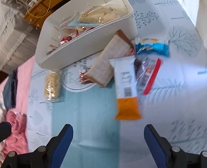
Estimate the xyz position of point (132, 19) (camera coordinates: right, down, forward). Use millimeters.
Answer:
(58, -135, 205)

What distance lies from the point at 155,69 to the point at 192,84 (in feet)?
0.294

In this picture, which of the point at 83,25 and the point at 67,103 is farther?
the point at 67,103

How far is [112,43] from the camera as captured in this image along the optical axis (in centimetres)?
23.3

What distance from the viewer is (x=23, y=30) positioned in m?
1.069

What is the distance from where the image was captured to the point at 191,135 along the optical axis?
158 millimetres

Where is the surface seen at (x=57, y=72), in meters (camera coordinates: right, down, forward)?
(-0.146, -0.038, 0.346)

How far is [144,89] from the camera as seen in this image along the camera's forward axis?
0.228 metres

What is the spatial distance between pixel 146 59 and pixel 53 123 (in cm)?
32.7

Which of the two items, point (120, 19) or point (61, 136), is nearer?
point (61, 136)

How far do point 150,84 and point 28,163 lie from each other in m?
0.236

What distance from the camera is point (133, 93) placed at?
214mm

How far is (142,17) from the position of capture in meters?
0.279

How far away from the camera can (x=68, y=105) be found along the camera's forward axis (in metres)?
0.312

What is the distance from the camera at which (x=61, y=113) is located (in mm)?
318

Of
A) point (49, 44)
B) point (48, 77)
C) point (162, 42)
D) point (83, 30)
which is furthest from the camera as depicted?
point (49, 44)

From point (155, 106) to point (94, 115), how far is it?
0.141 metres
